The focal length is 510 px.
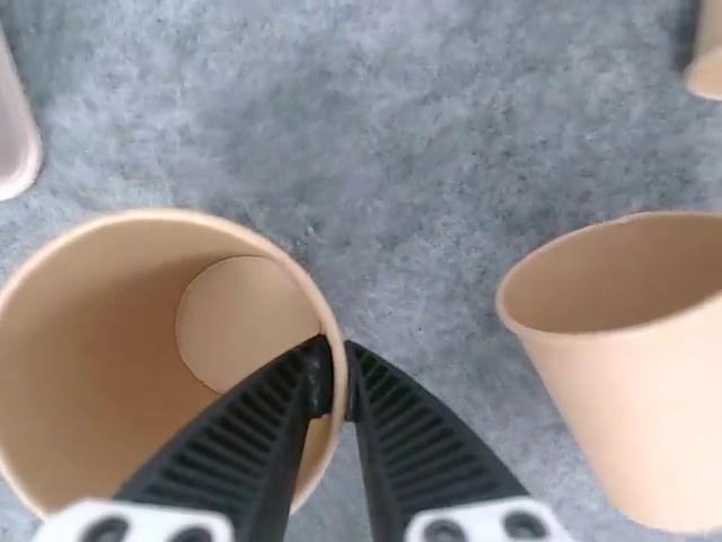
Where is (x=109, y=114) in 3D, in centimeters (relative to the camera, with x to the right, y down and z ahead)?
(-8.5, -5.2, 17.8)

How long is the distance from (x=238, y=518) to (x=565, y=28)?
7.00 inches

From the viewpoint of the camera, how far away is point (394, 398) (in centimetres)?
10.9

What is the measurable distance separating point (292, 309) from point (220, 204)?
4.6 cm

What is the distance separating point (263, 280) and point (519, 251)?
95 millimetres

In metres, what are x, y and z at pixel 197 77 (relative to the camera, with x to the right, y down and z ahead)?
(-0.054, -0.064, 0.176)

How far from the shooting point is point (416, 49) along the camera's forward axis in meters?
0.18

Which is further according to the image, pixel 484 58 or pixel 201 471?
pixel 484 58

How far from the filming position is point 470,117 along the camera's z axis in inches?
7.12

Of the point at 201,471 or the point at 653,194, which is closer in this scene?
the point at 201,471

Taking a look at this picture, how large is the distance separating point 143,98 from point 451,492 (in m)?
0.16

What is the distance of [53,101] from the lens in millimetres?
177

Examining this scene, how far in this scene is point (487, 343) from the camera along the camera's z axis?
0.646 ft

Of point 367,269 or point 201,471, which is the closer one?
point 201,471

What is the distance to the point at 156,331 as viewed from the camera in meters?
0.17

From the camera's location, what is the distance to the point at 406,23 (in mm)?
174

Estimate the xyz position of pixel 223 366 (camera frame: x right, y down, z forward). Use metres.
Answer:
(-0.048, 0.036, 0.185)

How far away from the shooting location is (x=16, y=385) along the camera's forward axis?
0.417ft

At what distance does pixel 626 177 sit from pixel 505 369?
8.3 centimetres

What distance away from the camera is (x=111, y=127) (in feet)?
0.59

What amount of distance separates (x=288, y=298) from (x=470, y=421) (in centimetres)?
8.9
